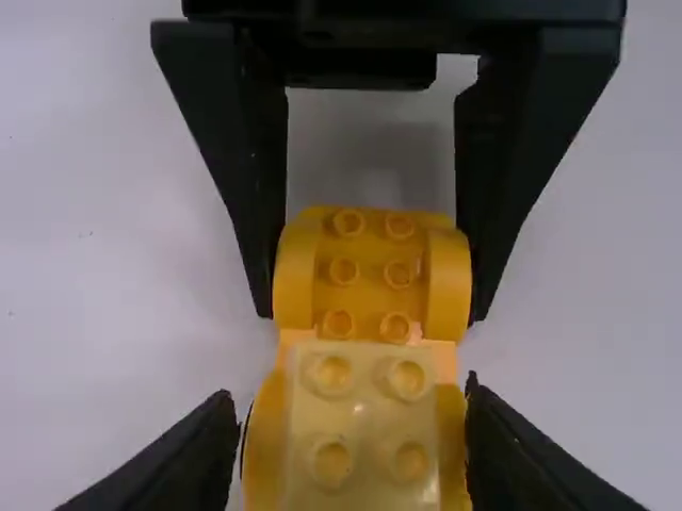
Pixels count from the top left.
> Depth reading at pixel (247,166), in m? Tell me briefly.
The camera is 0.102 m from pixel (247,166).
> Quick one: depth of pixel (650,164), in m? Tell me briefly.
It's roughly 0.166 m from the lens.
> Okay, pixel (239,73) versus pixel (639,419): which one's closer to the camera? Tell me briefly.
It's pixel (239,73).
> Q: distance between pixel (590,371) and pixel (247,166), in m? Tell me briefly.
I get 0.125 m.
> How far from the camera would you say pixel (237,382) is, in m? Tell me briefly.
Roughly 0.137 m.
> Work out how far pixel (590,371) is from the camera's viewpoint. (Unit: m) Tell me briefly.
About 0.135 m.
